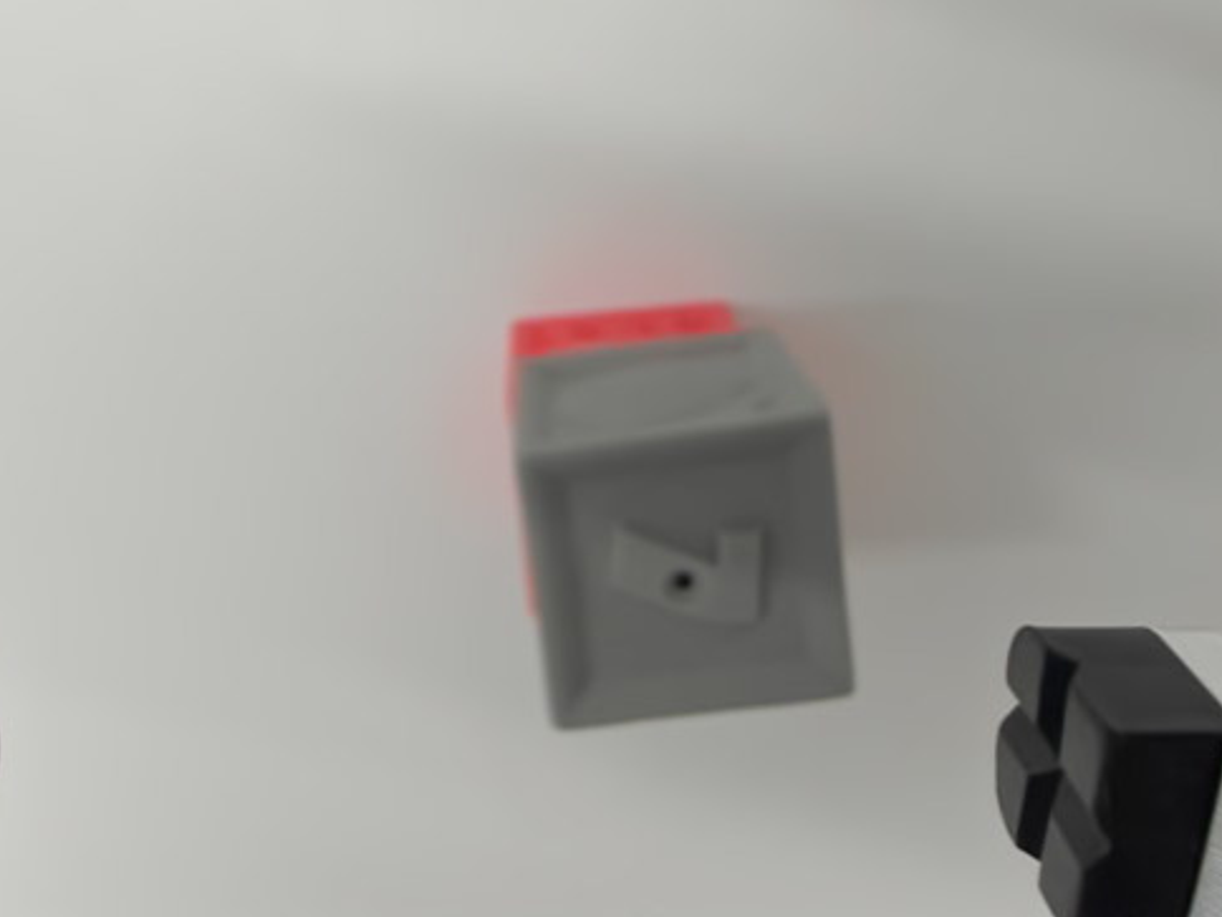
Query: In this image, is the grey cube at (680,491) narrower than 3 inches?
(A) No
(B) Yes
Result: (B)
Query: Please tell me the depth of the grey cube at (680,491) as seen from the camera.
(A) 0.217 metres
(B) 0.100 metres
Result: (A)
